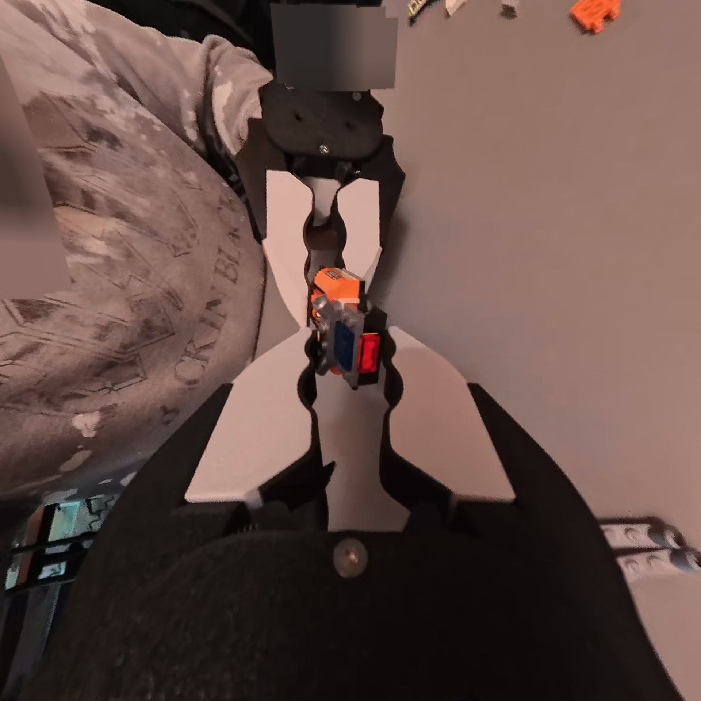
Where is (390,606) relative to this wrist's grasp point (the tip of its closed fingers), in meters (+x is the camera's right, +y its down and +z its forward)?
(0.006, 0.047, -0.100)

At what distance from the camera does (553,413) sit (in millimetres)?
156

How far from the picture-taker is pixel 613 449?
0.453ft

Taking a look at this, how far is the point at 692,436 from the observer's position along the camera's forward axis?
0.123 metres

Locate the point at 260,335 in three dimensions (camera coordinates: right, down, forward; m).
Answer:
(-0.114, -0.019, 0.373)

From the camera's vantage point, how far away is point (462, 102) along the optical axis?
23.4 cm

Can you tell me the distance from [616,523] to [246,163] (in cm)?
26.1

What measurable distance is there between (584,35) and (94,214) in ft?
1.270

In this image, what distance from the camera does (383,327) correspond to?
0.398 feet

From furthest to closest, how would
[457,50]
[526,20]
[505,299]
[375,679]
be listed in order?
[457,50]
[526,20]
[505,299]
[375,679]

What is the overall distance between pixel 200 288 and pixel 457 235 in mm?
264

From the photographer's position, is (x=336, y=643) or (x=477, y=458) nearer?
(x=336, y=643)

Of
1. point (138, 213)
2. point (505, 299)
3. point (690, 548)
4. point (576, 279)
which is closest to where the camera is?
point (690, 548)

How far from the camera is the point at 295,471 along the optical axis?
0.068 m

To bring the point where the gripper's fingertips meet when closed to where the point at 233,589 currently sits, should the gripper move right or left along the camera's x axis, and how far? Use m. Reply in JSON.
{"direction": "left", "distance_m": 0.018}

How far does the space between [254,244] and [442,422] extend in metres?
0.377

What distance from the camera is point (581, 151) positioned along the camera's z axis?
0.171 metres

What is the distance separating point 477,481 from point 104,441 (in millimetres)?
319

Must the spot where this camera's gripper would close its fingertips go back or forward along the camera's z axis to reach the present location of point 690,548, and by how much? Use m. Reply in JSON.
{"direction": "back", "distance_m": 0.031}

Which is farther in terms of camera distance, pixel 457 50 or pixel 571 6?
pixel 457 50

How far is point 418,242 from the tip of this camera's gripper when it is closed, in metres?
0.134

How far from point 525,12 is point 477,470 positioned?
322 millimetres

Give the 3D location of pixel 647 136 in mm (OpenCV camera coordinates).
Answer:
(154, -111, 152)

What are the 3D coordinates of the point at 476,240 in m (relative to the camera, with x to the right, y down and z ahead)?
(0.088, -0.076, 0.204)

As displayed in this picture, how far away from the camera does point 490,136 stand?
8.37 inches

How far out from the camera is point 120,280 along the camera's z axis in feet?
0.877

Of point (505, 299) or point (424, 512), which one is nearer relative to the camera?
point (424, 512)
